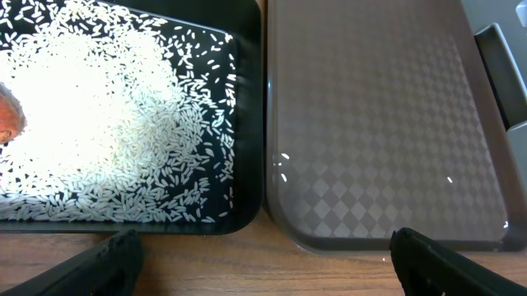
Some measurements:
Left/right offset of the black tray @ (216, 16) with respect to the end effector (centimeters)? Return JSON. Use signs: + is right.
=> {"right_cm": -4.2}
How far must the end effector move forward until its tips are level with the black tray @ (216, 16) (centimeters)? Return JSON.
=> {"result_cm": 18.8}
